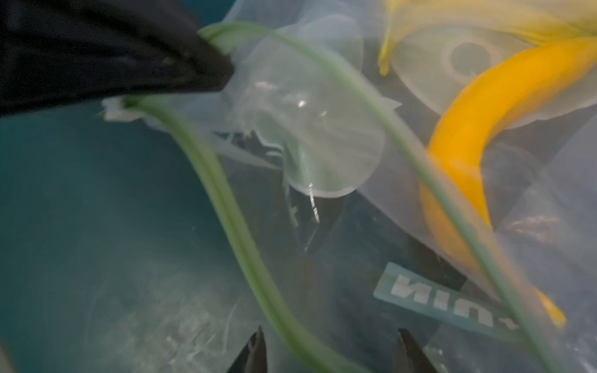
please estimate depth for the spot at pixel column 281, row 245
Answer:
17.0 centimeters from the camera.
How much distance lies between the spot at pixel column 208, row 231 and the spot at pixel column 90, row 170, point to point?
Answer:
About 9.3 centimeters.
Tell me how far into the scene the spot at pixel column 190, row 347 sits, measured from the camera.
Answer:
I'd say 15.3 centimeters.
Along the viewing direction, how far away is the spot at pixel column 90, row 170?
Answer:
Its depth is about 20.2 centimeters.
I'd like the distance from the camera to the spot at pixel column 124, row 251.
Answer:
Around 17.7 centimeters.
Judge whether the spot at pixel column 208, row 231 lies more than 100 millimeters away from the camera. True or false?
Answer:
True.
